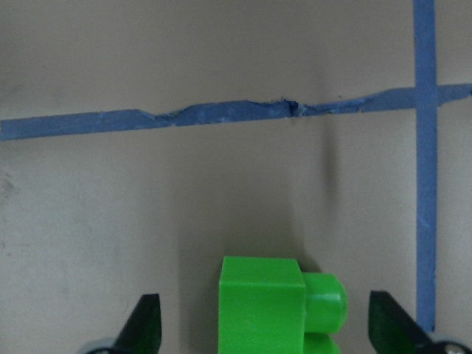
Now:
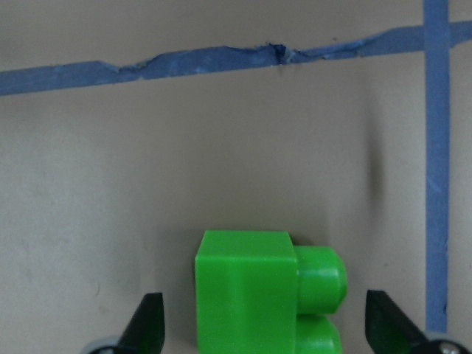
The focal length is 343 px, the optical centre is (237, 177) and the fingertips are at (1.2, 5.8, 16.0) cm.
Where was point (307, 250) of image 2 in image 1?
[314, 276]
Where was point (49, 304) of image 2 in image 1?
[81, 319]
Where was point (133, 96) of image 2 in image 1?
[166, 139]
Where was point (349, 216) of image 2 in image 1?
[349, 246]
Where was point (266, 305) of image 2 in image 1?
[278, 324]
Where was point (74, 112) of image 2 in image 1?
[114, 152]
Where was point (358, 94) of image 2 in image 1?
[358, 143]
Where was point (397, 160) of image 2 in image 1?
[391, 199]
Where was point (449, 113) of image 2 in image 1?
[436, 161]
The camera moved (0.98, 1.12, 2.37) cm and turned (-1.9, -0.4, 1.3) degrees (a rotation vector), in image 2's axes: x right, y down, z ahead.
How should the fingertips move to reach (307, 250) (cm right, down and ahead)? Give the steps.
In image 1: (314, 276)
Lens distortion: small
Without the rotation = (314, 276) rotated by (1.9, 0.4, -1.3) degrees = (318, 262)
Parallax in y = 262 - 250 = 12 px
Pixels from centre = 262 - 177 = 85 px
Depth = (focal length * move down - pixels from centre * move ahead) / parallax = (343 * 1.12 - 85 * 2.37) / 12 = (384.16 - 201.45) / 12 = 182.71 / 12 = 15.2 cm
Right of the camera = (x - centre x) * depth / focal length = (307 - 237) * 15.2 / 343 = 3.1 cm
Down from the camera = (y - centre y) * depth / focal length = (250 - 177) * 15.2 / 343 = 3.2 cm
From the fingertips = (right, down, depth) - fingertips = (3.1, 3.2, 15.2) - (1.2, 5.8, 16.0) = (1.9, -2.6, -0.8) cm
If I closed now, would that point be between the fingertips? no
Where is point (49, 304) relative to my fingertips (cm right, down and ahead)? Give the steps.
In image 1: (81, 319)
Lens distortion: small
Without the rotation = (81, 319) rotated by (1.9, 0.4, -1.3) degrees = (89, 309)
Parallax in x = 89 - 49 = 40 px
Pixels from centre = 89 - 237 = -148 px
Depth = (focal length * move right - pixels from centre * move ahead) / parallax = (343 * 0.98 - (-148) * 2.37) / 40 = (336.14 - (-350.76)) / 40 = 686.9 / 40 = 17.2 cm
Right of the camera = (x - centre x) * depth / focal length = (49 - 237) * 17.2 / 343 = -9.4 cm
Down from the camera = (y - centre y) * depth / focal length = (304 - 177) * 17.2 / 343 = 6.4 cm
From the fingertips = (right, down, depth) - fingertips = (-9.4, 6.4, 17.2) - (1.2, 5.8, 16.0) = (-10.6, 0.6, 1.2) cm
If I closed now, would that point be between the fingertips? no
